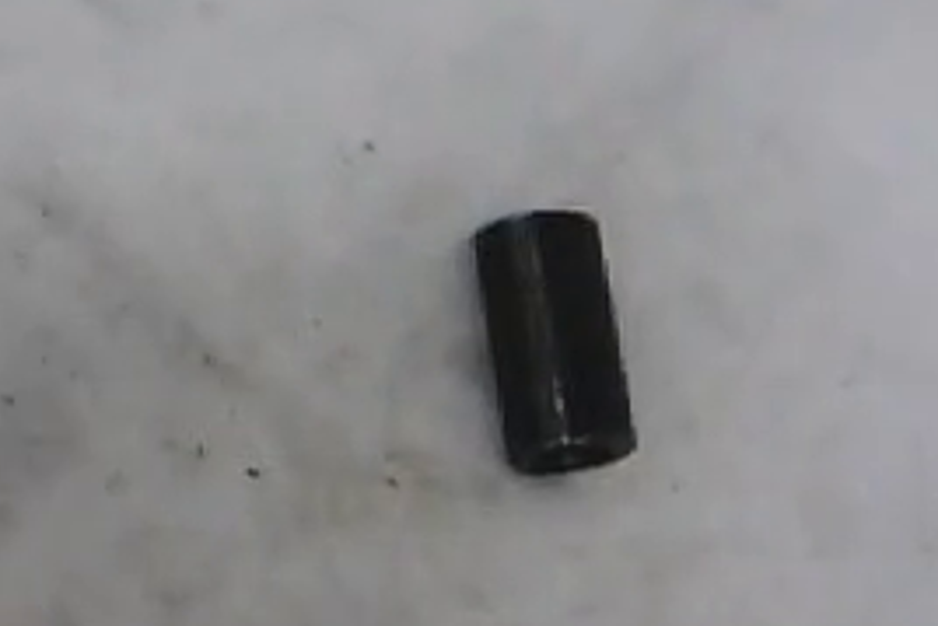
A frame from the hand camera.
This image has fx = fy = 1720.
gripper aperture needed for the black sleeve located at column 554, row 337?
about 0.7 in
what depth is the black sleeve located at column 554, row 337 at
about 8.8 in
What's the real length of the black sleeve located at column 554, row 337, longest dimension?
about 1.4 in
